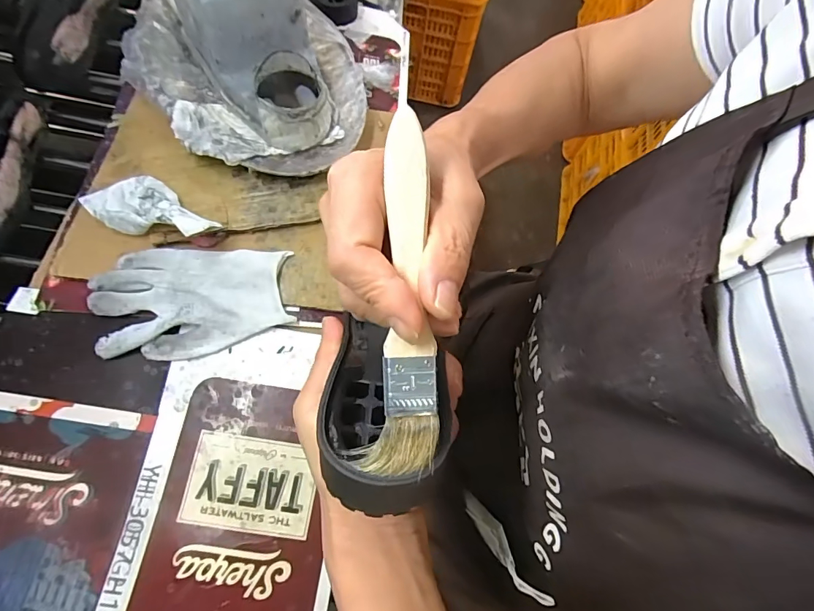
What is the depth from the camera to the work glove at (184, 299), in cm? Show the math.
Edges: (87, 306), (283, 306)
True span across the view ~ 17.8 cm
Span in pixels = 283 - 87 = 196 px
Focal length ~ 420 px
Distance from the camera = focal length * true span / span in pixels = 420 * 17.8 / 196 = 38.1 cm
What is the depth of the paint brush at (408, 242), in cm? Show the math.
Edges: (412, 109), (382, 477)
True span across the view ~ 15.0 cm
Span in pixels = sqrt((412 - 382)**2 + (477 - 109)**2) = 369 px
Distance from the camera = focal length * true span / span in pixels = 420 * 15.0 / 369 = 17.1 cm
